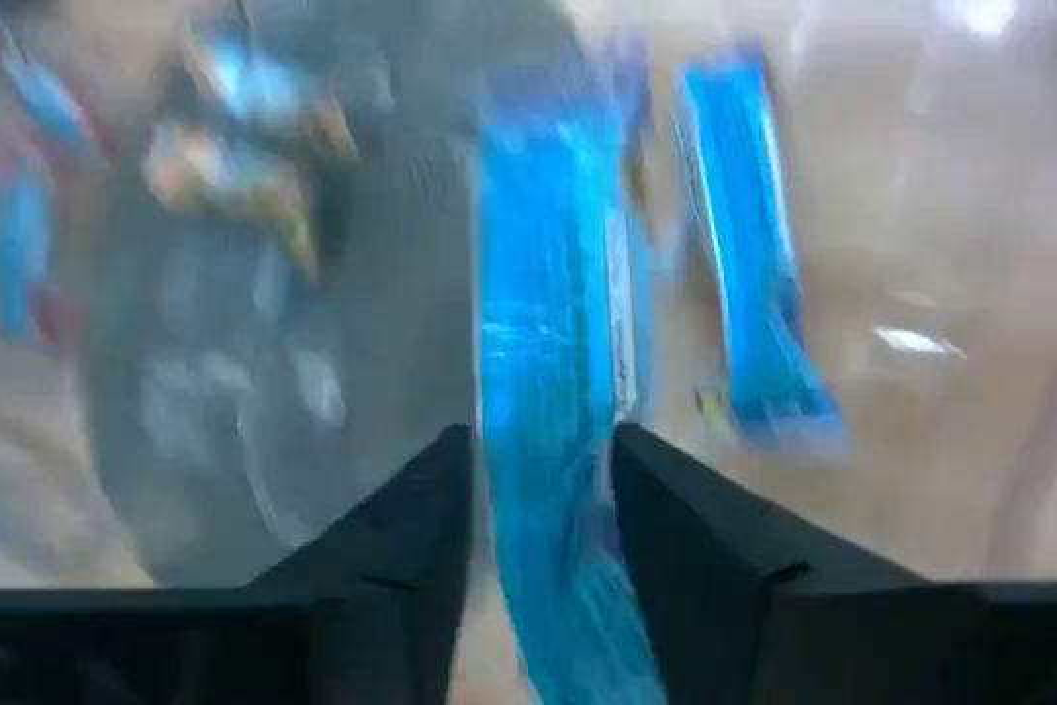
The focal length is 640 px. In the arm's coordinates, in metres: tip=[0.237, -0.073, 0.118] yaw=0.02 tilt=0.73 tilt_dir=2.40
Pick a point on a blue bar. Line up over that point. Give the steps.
Blue bar: pixel (752, 273)
Going straight down, the gripper lands at: (731, 447)
Offset right in the image ≈ 0.015 m
Offset up in the image ≈ 0.052 m
Image right, in the arm's axes = (cos(yaw), sin(yaw)) = (cos(0.02), sin(0.02)) = (1.000, 0.020)
Image up, in the arm's axes = (-sin(yaw), cos(yaw)) = (-0.020, 1.000)
Move = offset right × image right + offset up × image up = 0.015 × (1.000, 0.020) + 0.052 × (-0.020, 1.000) = (0.014, 0.052) m
New position = tip + move = (0.237, -0.073) + (0.014, 0.052) = (0.251, -0.021) m
Distance to move = √(0.014² + 0.052²) = 0.054 m
Already lined up (within 0.02 m)? 0.054 ≥ 0.02, so no
